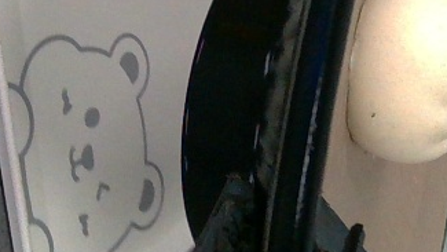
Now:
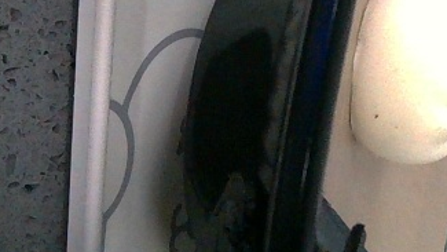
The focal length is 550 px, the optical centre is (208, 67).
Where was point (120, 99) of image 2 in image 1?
[15, 84]
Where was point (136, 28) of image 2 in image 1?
[16, 40]
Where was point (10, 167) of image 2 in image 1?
out of view
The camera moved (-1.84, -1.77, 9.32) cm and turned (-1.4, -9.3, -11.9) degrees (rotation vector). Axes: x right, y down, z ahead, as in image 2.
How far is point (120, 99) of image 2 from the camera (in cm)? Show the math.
Match in image 1: (15, 84)
Lens distortion: small
Corrected for the turn = (15, 84) rotated by (1.4, 9.3, 11.9) degrees = (112, 41)
Shift in y = 41 - 99 = -58 px
Pixels from centre = 41 - 67 = -26 px
Depth = (focal length × move down - pixels from centre × move ahead) / shift = (550 × (-1.77) - (-26) × 9.32) / (-58) = (-973.5 - (-242.32)) / (-58) = -731.18 / (-58) = 12.6 cm
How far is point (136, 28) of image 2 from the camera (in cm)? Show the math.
Match in image 1: (16, 40)
Lens distortion: small
Corrected for the turn = (16, 40) rotated by (1.4, 9.3, 11.9) degrees = (121, -1)
Shift in y = -1 - 28 = -29 px
Pixels from centre = -1 - 67 = -68 px
Depth = (focal length × move down - pixels from centre × move ahead) / shift = (550 × (-1.77) - (-68) × 9.32) / (-29) = (-973.5 - (-633.76)) / (-29) = -339.74 / (-29) = 11.7 cm
